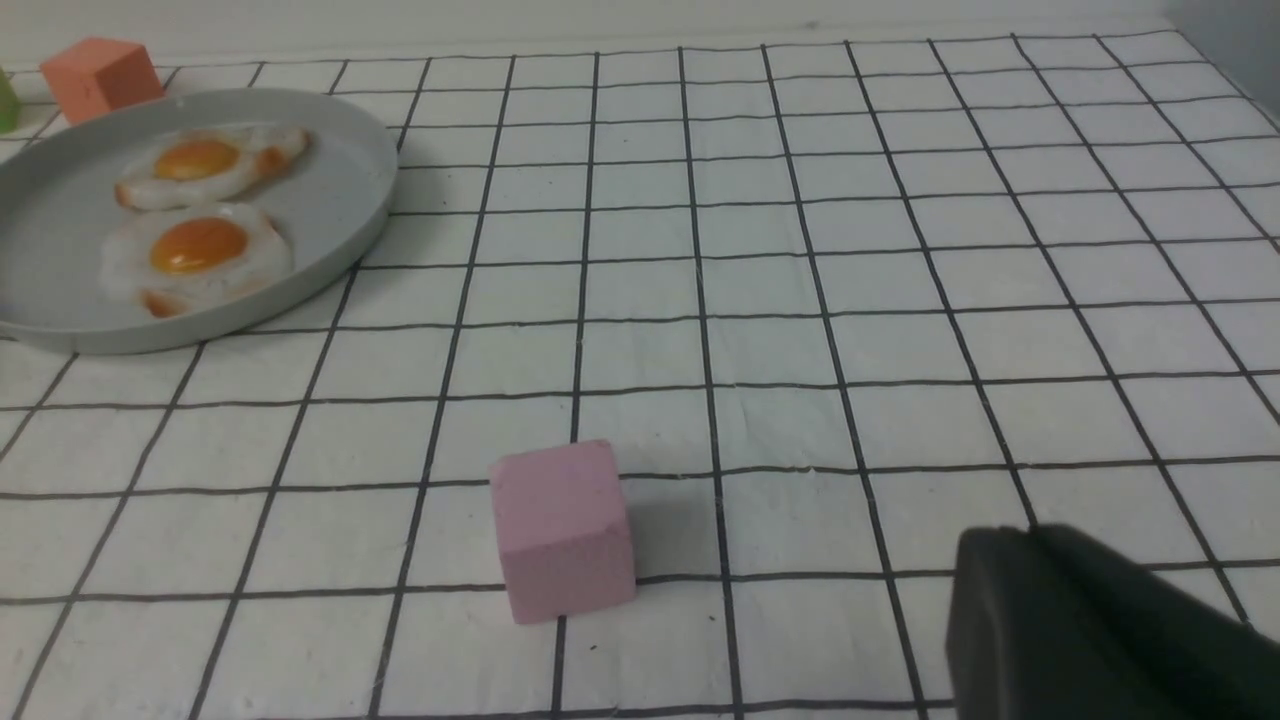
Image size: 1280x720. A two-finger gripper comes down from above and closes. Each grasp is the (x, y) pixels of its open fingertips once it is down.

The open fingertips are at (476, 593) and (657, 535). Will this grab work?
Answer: Yes

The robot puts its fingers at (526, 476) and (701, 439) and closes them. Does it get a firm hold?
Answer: No

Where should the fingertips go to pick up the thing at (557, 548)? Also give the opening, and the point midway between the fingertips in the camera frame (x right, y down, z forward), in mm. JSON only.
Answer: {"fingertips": [[467, 570], [663, 532]], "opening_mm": 57, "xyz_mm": [-27, 51, 264]}

